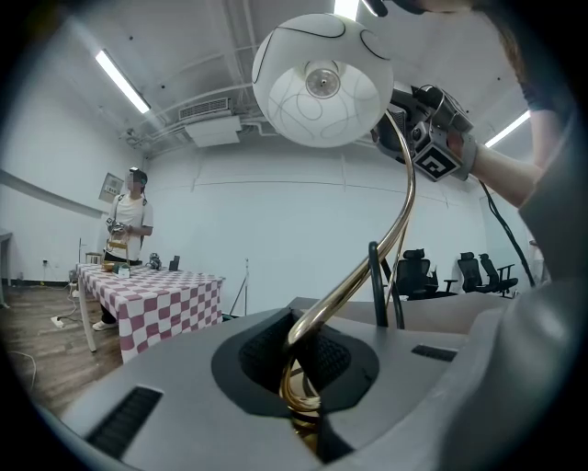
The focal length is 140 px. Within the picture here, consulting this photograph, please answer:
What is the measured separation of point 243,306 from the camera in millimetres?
1733

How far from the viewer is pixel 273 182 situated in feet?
6.544

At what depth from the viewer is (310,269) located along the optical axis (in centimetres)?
181.4

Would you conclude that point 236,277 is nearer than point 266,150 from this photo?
Yes

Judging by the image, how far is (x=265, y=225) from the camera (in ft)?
6.244

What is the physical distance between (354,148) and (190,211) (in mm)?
2972

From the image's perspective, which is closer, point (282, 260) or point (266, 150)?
point (282, 260)

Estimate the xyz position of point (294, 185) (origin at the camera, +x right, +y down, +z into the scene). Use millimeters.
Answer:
(22, -754, 1983)

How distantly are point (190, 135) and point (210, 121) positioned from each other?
0.504 meters

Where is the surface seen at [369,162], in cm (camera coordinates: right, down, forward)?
(131.9, -126.8, 203.8)

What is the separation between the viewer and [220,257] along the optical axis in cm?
184.9

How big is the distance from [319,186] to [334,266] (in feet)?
3.869

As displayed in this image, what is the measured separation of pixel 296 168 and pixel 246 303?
2108mm

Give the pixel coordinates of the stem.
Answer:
(350, 285)

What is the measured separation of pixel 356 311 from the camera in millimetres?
554

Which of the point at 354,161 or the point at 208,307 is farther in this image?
the point at 354,161

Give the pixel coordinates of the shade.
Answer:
(322, 79)

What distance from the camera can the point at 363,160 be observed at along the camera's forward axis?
204.3 centimetres

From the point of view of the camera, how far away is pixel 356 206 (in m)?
1.927
